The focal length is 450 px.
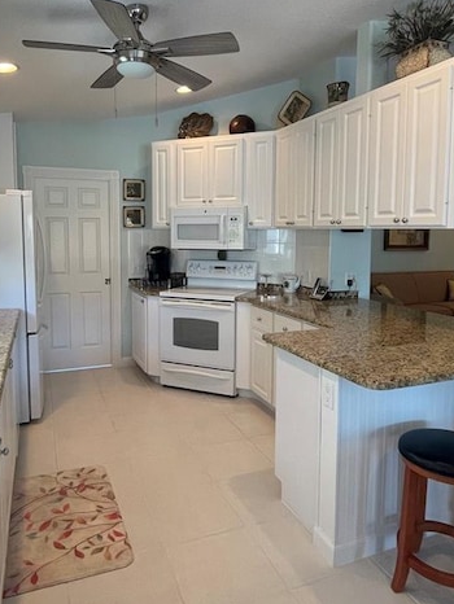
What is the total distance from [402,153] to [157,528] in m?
2.33

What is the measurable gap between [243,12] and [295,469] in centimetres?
245

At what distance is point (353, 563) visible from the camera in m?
2.12

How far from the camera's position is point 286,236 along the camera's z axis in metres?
4.03

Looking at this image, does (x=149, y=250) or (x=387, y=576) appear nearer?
(x=387, y=576)

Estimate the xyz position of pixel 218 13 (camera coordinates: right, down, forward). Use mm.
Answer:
(-49, -1593, 2346)

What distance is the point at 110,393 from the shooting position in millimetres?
4118

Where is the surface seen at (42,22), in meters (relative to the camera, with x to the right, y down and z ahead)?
(-1.00, -1.51, 2.26)

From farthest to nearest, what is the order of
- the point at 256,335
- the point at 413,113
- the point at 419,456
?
the point at 256,335 > the point at 413,113 > the point at 419,456

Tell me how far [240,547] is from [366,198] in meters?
2.00

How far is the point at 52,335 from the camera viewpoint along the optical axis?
182 inches

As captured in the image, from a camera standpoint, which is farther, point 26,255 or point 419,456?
point 26,255

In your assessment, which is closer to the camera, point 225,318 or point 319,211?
point 319,211

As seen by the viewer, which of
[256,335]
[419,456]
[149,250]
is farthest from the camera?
[149,250]

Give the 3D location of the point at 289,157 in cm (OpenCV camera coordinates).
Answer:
(50, -118, 355)

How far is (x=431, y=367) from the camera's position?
1.83 meters

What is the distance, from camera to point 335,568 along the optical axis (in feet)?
6.83

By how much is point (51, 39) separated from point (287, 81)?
2170 mm

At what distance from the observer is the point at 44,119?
4264mm

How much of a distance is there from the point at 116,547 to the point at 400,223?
7.18ft

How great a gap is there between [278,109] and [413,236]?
3.16m

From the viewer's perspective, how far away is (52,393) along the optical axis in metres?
4.12

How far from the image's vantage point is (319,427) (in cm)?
210
